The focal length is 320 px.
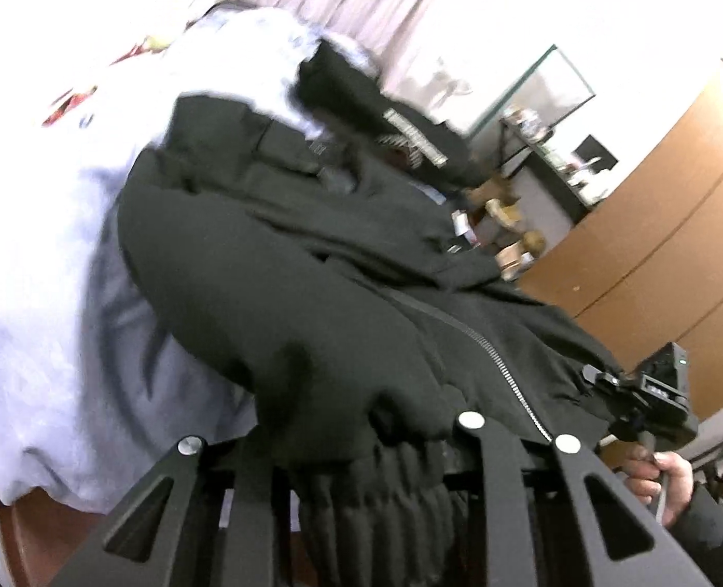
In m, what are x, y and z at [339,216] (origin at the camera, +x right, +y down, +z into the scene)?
(-0.029, -0.104, 0.419)

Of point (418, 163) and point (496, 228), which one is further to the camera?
point (496, 228)

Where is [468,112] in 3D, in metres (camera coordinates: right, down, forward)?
(0.751, -1.290, 1.909)

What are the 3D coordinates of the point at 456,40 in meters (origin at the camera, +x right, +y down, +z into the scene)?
(0.570, -1.577, 1.444)

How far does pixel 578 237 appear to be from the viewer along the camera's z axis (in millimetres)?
1352

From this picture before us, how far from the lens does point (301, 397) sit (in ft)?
0.241

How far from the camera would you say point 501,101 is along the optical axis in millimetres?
1759

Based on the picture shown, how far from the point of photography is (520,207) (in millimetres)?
2199

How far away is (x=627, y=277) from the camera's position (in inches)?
43.41

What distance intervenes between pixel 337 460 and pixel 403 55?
2.039m

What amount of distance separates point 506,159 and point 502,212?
0.627 metres

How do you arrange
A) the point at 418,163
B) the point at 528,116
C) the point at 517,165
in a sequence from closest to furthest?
1. the point at 418,163
2. the point at 528,116
3. the point at 517,165

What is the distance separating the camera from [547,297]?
4.924 feet

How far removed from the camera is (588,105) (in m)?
1.636

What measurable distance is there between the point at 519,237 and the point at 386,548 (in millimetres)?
2322

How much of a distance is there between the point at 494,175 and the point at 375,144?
5.900 ft

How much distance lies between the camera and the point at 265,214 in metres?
0.336

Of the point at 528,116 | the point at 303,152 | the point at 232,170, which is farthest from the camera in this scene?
the point at 528,116

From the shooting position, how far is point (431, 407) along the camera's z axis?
76 millimetres

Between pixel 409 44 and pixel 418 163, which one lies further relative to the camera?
pixel 409 44

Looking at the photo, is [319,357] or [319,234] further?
[319,234]

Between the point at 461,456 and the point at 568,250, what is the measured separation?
1.725 m

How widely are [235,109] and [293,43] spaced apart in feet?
3.617
